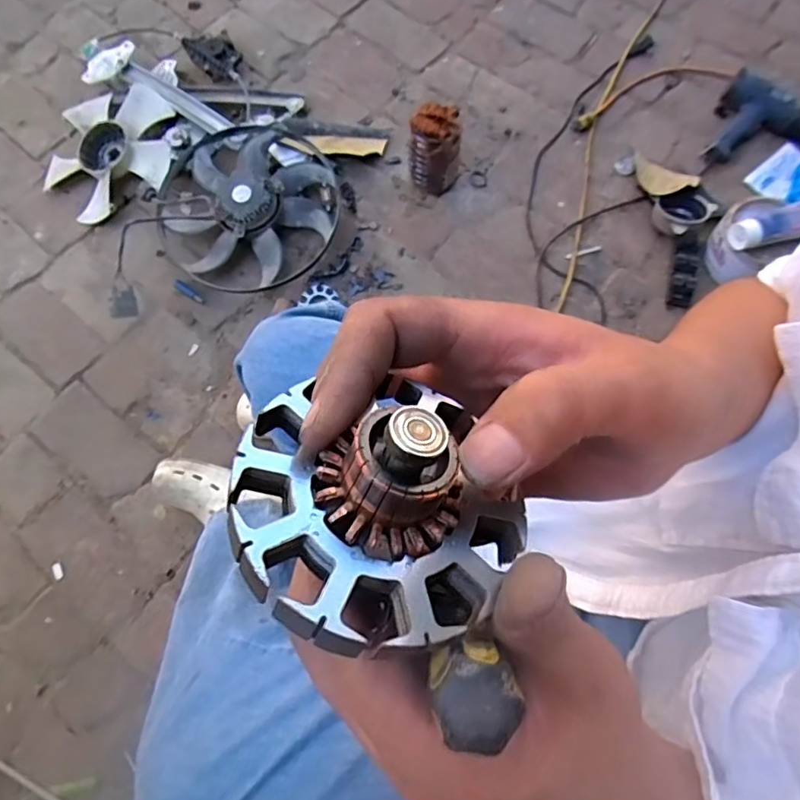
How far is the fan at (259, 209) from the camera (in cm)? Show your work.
Edges: (156, 208), (339, 208)
Physical size ~ 35.0 cm
Size in the image = 339 - 156 = 183 px
Focal length ~ 560 px
Depth = focal length * physical size / size in the image = 560 * 35.0 / 183 = 107.1 cm
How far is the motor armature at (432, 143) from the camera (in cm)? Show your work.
Edges: (437, 102), (434, 196)
Physical size ~ 17.9 cm
Size in the image = sqrt((437 - 434)**2 + (196 - 102)**2) = 94 px
Depth = focal length * physical size / size in the image = 560 * 17.9 / 94 = 106.6 cm
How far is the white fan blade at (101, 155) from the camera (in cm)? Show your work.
Edges: (104, 95), (103, 223)
Physical size ~ 25.9 cm
Size in the image = sqrt((104 - 103)**2 + (223 - 95)**2) = 128 px
Depth = focal length * physical size / size in the image = 560 * 25.9 / 128 = 113.3 cm
